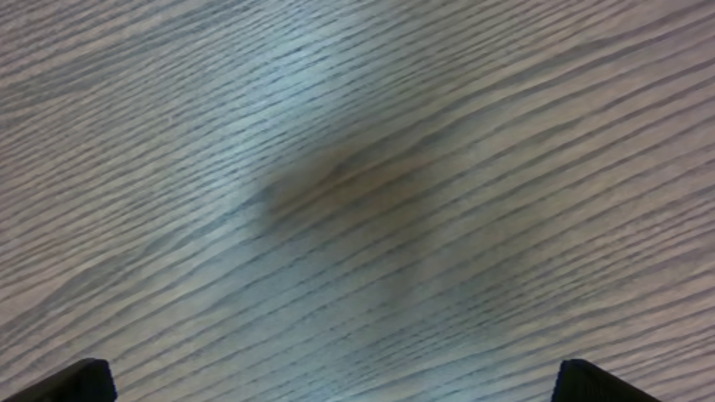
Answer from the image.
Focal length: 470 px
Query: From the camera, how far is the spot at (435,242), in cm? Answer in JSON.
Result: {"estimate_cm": 23.4}
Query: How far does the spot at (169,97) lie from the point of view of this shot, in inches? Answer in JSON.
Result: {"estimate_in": 8.5}
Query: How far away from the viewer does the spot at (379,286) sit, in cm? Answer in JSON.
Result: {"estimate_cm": 23.7}
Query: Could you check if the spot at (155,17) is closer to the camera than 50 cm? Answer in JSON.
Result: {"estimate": true}
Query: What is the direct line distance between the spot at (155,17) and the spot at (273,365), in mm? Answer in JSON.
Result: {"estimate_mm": 182}
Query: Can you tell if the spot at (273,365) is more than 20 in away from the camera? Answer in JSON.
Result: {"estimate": false}
